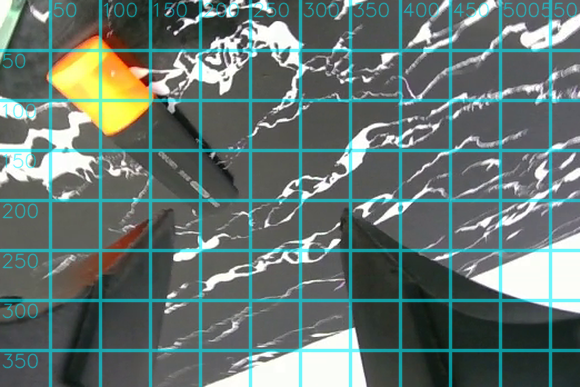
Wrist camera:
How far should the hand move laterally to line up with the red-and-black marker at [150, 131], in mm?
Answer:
left 45 mm
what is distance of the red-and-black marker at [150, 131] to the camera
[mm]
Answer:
187 mm
